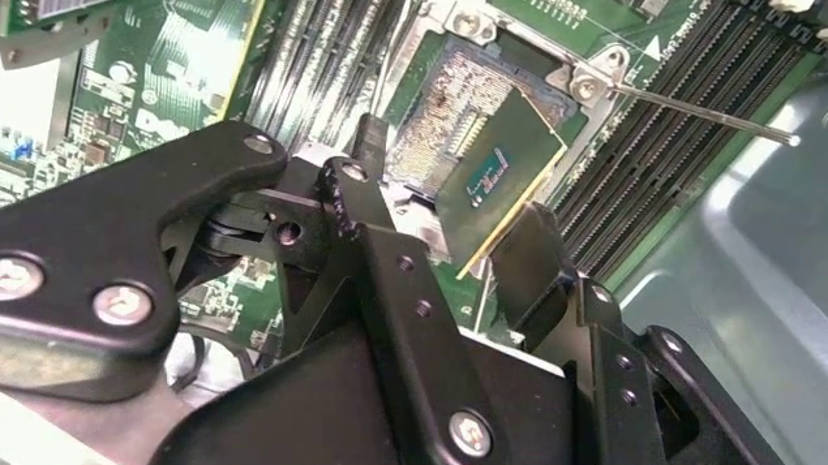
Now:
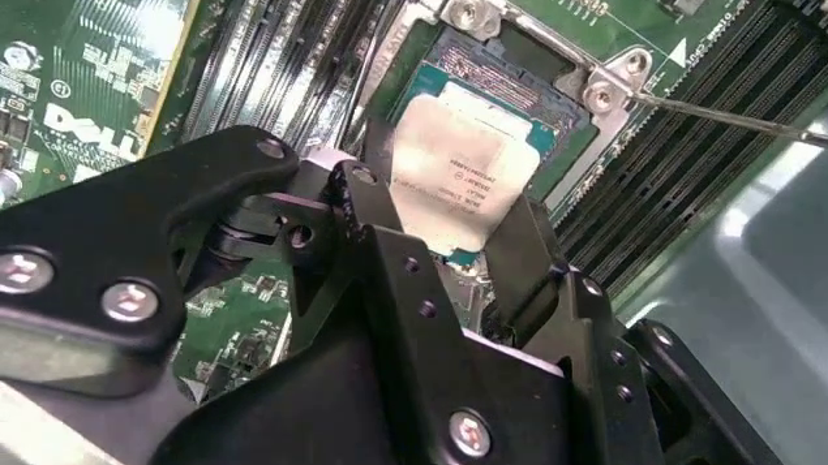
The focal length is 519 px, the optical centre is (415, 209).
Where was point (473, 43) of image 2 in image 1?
[474, 47]
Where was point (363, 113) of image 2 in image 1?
[386, 109]
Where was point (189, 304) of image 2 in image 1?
[246, 277]
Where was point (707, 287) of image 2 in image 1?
[696, 256]
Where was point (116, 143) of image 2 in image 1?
hidden
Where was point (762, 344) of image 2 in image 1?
[739, 300]
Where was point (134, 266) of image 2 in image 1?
on the gripper
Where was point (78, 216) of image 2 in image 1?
on the gripper
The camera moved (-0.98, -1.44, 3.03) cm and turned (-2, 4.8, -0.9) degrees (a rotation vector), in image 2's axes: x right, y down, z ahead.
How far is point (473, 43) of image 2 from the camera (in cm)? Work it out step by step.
Match in image 1: (474, 47)
Lens distortion: small
Corrected for the turn = (474, 47) rotated by (2, -4.8, 0.9) degrees = (433, 29)
Shift in x = 433 - 473 = -40 px
Pixels from centre = 433 - 415 = 18 px
Depth = (focal length * move right - pixels from centre * move ahead) / shift = (519 * (-0.98) - 18 * 3.03) / (-40) = (-508.62 - 54.54) / (-40) = -563.16 / (-40) = 14.1 cm
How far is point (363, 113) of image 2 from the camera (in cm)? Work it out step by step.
Match in image 1: (386, 109)
Lens distortion: small
Corrected for the turn = (386, 109) rotated by (2, -4.8, 0.9) degrees = (343, 88)
Shift in y = 88 - 113 = -25 px
Pixels from centre = 88 - 209 = -121 px
Depth = (focal length * move down - pixels from centre * move ahead) / shift = (519 * (-1.44) - (-121) * 3.03) / (-25) = (-747.36 - (-366.63)) / (-25) = -380.73 / (-25) = 15.2 cm
